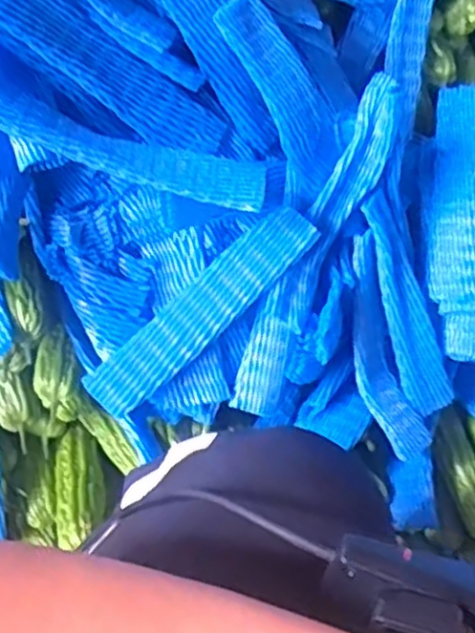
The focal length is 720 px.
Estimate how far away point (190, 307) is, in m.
0.635
